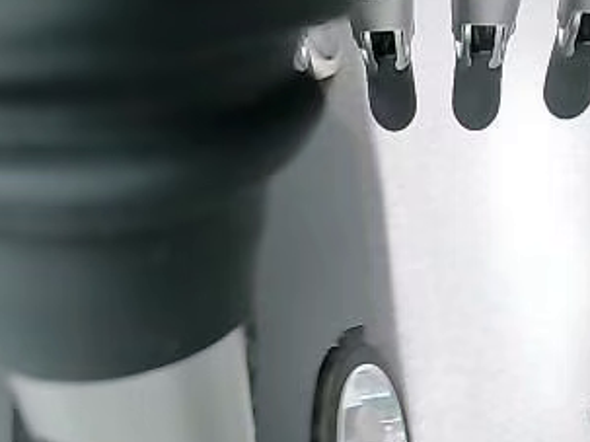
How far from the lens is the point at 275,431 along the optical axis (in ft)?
1.186

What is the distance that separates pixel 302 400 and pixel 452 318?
279 mm

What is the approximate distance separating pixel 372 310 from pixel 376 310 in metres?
0.016

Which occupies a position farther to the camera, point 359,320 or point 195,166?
point 359,320

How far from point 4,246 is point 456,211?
2.113 feet

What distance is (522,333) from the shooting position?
0.583 m

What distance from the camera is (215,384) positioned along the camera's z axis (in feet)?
0.259

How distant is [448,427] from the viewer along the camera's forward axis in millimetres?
596

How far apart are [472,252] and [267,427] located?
36.9 cm

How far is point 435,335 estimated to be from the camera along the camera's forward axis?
637mm

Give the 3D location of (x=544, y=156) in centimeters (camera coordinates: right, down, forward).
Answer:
(26.7, -7.0, 63.2)

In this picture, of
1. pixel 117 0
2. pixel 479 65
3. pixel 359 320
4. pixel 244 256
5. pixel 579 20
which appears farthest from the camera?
pixel 359 320

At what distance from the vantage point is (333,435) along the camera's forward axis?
0.437m

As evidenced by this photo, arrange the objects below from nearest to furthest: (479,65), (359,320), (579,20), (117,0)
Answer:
1. (117,0)
2. (579,20)
3. (479,65)
4. (359,320)

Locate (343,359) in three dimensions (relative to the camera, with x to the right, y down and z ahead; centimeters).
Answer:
(4.0, 11.4, 49.5)

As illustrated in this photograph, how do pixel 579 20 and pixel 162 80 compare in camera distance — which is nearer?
pixel 162 80

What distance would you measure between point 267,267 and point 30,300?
1.123ft

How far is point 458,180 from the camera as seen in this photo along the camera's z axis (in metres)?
0.684

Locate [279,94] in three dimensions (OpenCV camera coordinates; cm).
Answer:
(-0.1, -1.3, 6.4)

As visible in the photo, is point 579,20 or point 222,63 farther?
point 579,20

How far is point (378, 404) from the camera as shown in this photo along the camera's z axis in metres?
0.547

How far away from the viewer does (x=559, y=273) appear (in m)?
0.581
